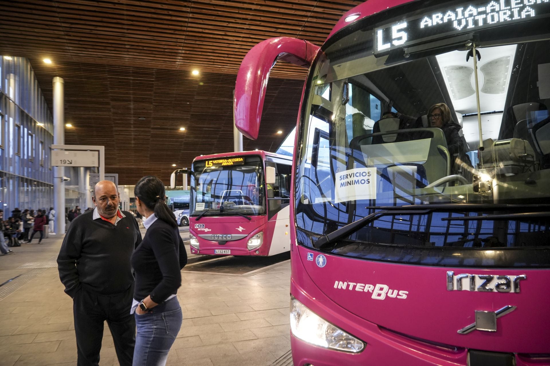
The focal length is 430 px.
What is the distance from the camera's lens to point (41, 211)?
19594 millimetres

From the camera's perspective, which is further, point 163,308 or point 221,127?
point 221,127

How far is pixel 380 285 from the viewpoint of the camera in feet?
6.99

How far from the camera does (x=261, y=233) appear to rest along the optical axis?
33.6 ft

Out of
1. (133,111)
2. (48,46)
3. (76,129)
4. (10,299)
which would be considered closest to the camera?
(10,299)

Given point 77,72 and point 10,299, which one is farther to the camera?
point 77,72

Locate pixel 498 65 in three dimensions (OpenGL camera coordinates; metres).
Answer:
(1.27, 0.67, -2.44)

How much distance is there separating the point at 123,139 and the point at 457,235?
31.9 m

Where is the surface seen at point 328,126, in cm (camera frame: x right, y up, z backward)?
(35, 37, -284)

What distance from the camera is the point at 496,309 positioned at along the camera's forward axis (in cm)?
183

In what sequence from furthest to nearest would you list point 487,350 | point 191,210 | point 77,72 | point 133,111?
point 133,111
point 77,72
point 191,210
point 487,350

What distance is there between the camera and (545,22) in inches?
89.3

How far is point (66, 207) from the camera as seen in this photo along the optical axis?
111 ft

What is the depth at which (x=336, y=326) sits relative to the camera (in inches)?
88.5

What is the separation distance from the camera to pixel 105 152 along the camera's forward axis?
36.1 metres

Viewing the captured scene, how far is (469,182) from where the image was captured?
2.18 meters

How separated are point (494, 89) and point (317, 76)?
113 cm

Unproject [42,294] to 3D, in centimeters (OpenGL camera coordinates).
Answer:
(-422, -203, -780)

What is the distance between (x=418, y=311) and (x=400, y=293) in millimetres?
113

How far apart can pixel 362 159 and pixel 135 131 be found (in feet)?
94.5

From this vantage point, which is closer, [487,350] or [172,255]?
[487,350]

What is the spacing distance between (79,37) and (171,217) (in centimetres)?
1186

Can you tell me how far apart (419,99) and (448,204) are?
0.81m
